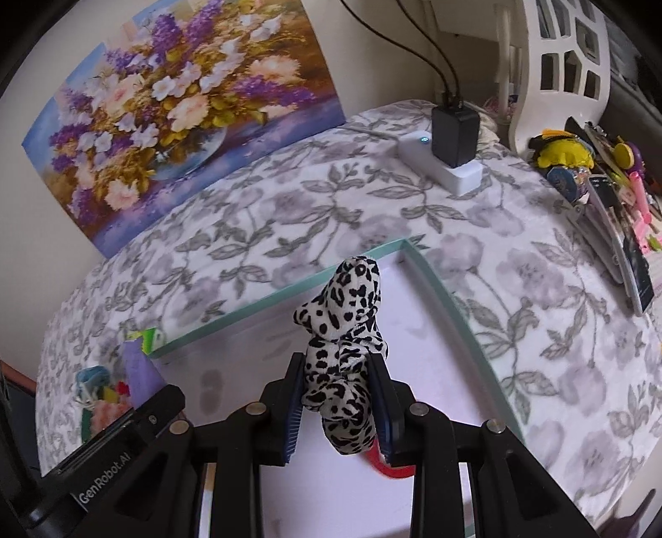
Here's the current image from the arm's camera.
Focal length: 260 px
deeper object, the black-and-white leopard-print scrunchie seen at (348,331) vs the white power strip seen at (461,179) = the white power strip
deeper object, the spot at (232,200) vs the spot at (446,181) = the spot at (232,200)
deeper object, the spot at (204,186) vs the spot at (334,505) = the spot at (204,186)
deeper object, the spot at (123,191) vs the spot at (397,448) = the spot at (123,191)
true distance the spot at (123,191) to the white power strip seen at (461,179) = 0.560 meters
